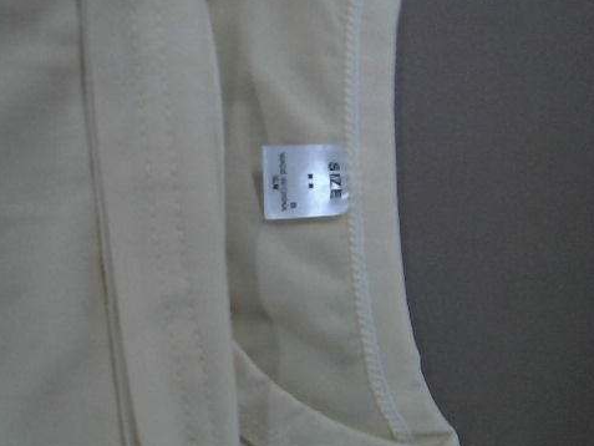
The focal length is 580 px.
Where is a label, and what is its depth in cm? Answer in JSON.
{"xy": [304, 175], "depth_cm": 16.4}
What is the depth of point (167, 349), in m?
0.16
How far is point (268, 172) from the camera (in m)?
0.16
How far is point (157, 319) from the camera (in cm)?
15.6
